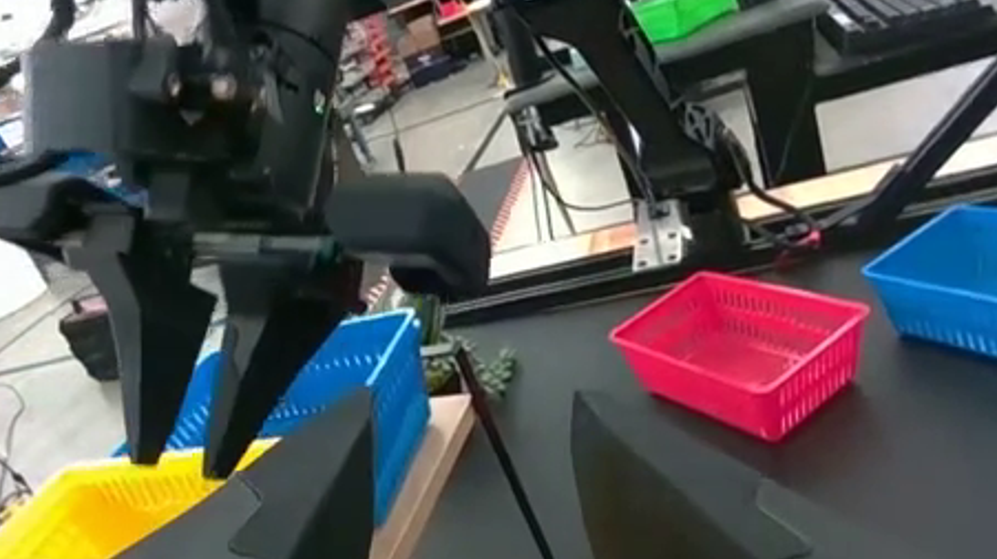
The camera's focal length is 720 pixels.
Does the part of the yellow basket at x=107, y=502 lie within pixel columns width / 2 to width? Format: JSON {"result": "no"}
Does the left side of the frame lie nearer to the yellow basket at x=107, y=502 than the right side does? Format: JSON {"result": "yes"}
